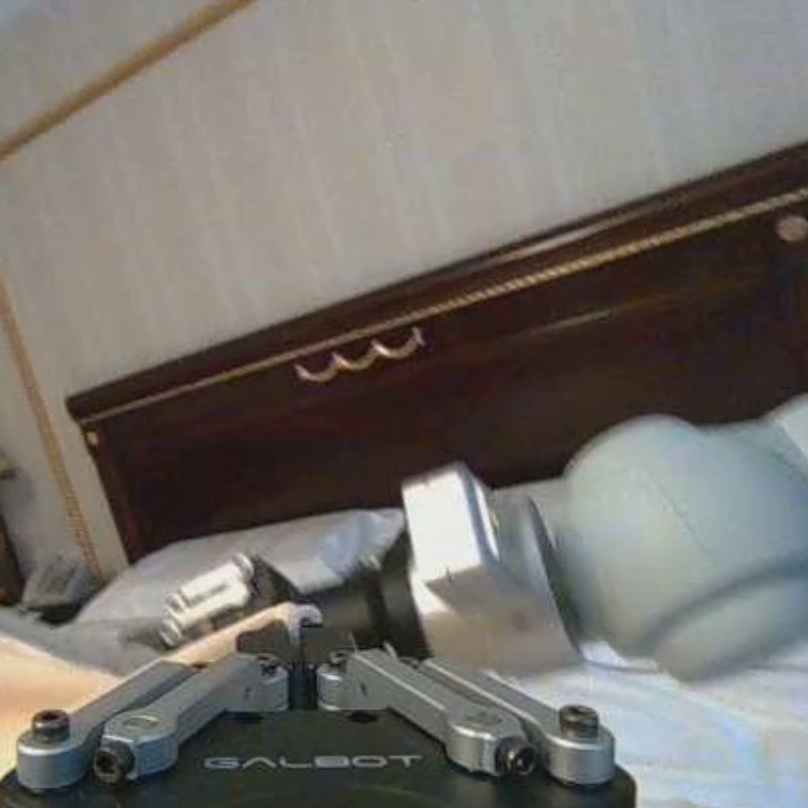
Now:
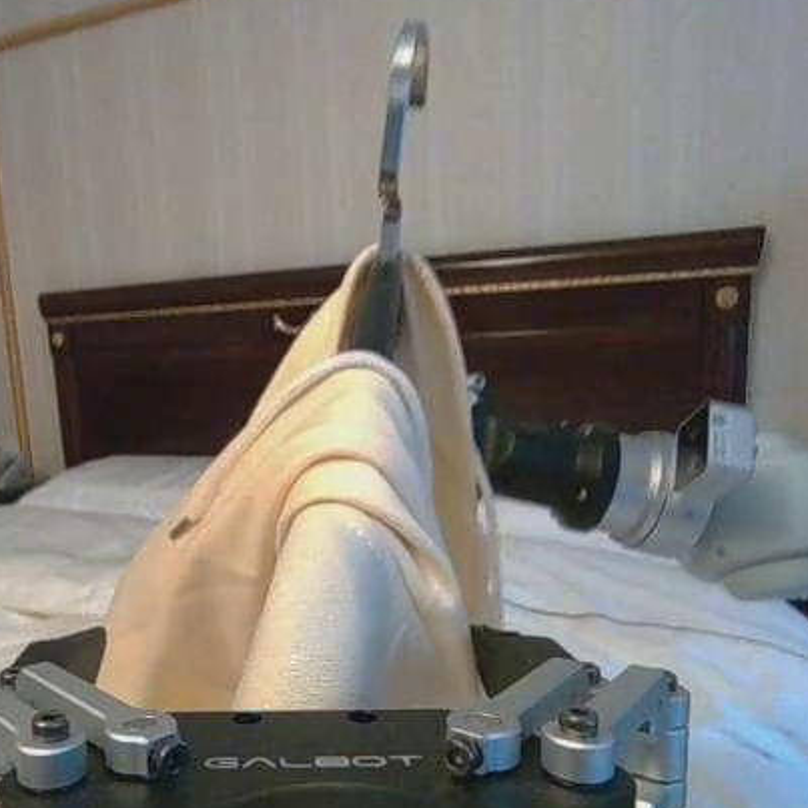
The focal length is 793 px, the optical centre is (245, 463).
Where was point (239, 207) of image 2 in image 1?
[237, 263]
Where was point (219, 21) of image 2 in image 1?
[174, 84]
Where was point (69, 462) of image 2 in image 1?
[131, 559]
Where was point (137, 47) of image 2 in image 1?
[102, 132]
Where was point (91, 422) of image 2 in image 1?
[146, 513]
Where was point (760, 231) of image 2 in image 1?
out of view
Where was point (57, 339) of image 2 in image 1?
[92, 439]
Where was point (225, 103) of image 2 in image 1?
[199, 163]
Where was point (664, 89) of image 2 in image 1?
[659, 18]
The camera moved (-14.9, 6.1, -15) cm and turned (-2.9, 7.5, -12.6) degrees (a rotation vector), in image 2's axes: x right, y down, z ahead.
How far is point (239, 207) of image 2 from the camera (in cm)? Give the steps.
In image 1: (237, 263)
Lens distortion: small
Corrected for the turn = (237, 263) rotated by (2.9, -7.5, 12.6) degrees = (182, 210)
Disparity in x = 182 - 239 = -57 px
Pixels from centre = 182 - 245 = -63 px
Depth = (focal length * move right - pixels from centre * move ahead) / disparity = (793 * (-14.9) - (-63) * (-15)) / (-57) = (-11815.7 - 945) / (-57) = -12760.7 / (-57) = 223.9 cm
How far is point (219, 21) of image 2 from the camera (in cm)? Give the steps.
In image 1: (174, 84)
Lens distortion: small
Corrected for the turn = (174, 84) rotated by (2.9, -7.5, 12.6) degrees = (158, 10)
Disparity in x = 158 - 219 = -61 px
Pixels from centre = 158 - 245 = -87 px
Depth = (focal length * move right - pixels from centre * move ahead) / disparity = (793 * (-14.9) - (-87) * (-15)) / (-61) = (-11815.7 - 1305) / (-61) = -13120.7 / (-61) = 215.1 cm
